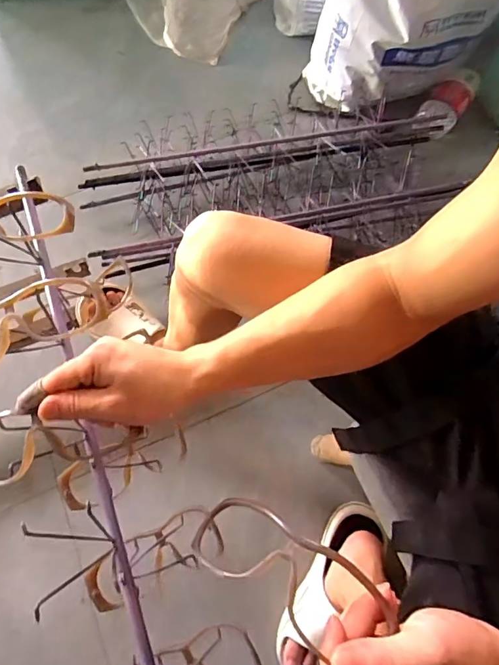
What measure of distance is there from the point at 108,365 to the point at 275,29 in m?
1.276

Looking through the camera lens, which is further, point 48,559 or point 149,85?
point 149,85

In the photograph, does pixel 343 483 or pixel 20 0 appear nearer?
pixel 343 483

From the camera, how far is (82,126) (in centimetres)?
106.1

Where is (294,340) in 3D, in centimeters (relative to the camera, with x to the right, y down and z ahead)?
(3.5, 0.5, 40.0)

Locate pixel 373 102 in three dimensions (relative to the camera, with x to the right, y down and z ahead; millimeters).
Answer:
(283, -533, 1064)

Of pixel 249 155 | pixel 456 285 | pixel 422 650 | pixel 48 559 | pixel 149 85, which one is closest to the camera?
pixel 422 650

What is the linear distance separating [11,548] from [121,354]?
0.624 m

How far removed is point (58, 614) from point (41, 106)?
1092 millimetres

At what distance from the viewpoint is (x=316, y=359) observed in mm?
414

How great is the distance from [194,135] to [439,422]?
799 millimetres

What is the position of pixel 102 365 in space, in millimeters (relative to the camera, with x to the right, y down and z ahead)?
(-112, 24, 346)

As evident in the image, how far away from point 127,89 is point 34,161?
314mm

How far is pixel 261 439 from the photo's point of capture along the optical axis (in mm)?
930

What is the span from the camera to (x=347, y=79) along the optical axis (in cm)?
100.1

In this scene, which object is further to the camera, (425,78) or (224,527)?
(425,78)

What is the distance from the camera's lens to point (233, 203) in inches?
37.94

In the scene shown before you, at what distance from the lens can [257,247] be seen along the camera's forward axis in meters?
0.462

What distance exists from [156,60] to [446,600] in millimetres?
1268

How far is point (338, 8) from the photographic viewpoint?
924 millimetres

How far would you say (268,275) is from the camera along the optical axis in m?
0.465

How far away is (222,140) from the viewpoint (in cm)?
103.6

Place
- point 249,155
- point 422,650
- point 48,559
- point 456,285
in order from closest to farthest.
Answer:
1. point 422,650
2. point 456,285
3. point 48,559
4. point 249,155
